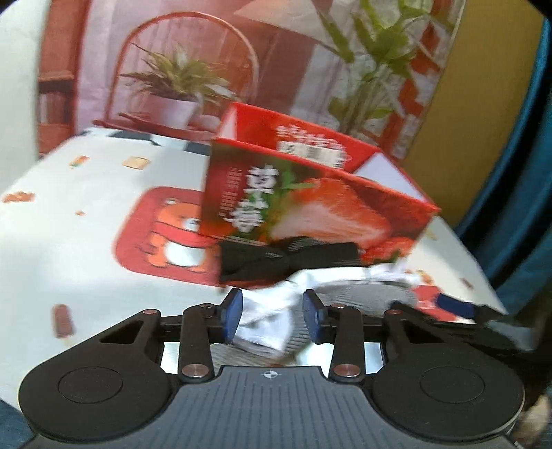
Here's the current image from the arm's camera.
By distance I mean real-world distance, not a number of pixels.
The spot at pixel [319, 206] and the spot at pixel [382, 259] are 14 cm apart.
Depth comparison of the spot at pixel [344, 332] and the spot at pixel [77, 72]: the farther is the spot at pixel [77, 72].
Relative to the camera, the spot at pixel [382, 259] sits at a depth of 36 cm.
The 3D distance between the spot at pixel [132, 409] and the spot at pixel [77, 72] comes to 88 cm.
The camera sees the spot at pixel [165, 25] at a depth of 47 cm.
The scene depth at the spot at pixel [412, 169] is 76 cm.
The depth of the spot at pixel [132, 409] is 4 cm.
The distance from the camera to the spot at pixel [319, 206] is 30 cm.
